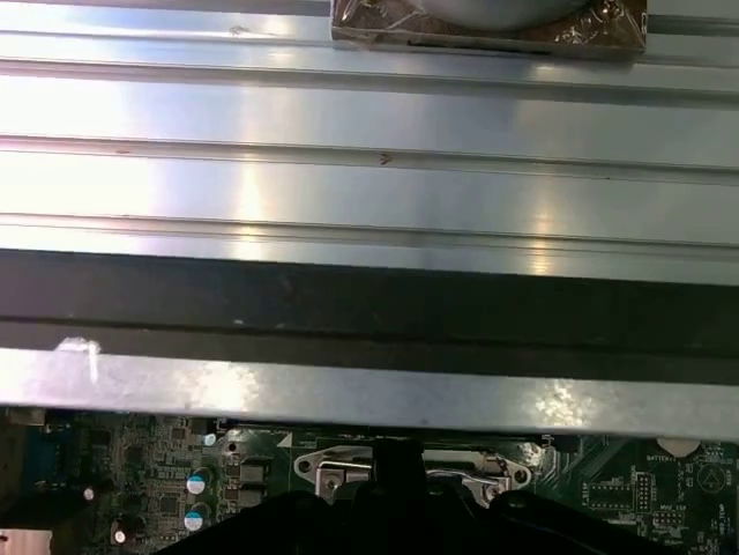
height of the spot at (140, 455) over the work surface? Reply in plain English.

It's 1.4 inches up.

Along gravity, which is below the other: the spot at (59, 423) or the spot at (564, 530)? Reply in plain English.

It's the spot at (59, 423).

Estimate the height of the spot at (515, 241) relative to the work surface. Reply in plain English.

It's 0.0 inches up.

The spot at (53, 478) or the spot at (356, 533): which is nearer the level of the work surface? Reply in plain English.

It's the spot at (53, 478).

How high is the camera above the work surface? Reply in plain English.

It's 9.2 inches up.

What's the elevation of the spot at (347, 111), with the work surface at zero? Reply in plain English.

Its height is 0.0 inches.

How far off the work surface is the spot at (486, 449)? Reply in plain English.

It's 1.3 inches up.

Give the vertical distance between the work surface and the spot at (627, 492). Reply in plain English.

It's 1.3 inches up.

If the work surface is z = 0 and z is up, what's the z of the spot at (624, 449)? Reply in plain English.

Its height is 1.3 inches.

